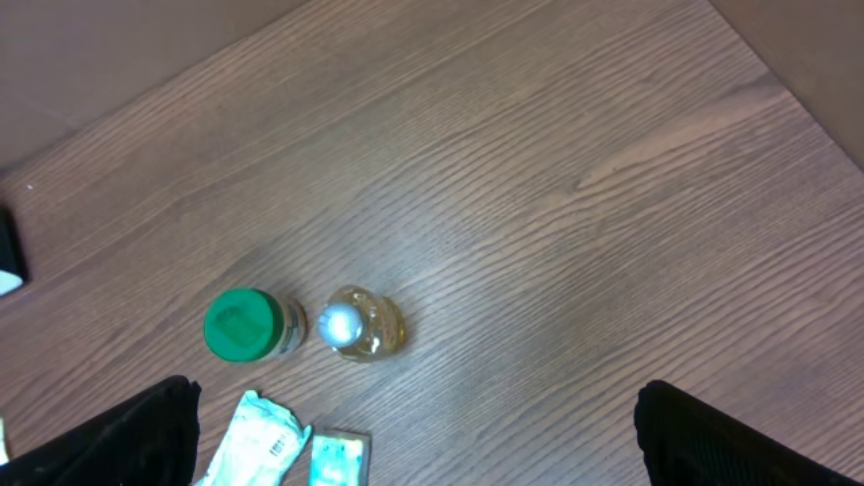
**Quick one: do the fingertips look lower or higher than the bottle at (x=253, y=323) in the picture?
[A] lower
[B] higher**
[A]

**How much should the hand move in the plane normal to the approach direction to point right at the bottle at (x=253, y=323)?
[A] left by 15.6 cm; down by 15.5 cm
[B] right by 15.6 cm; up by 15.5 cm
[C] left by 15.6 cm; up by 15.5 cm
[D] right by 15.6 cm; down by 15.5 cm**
[A]

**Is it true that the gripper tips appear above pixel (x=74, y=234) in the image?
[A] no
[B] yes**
[A]

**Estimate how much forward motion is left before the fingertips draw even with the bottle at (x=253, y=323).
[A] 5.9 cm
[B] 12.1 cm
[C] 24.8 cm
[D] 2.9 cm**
[C]

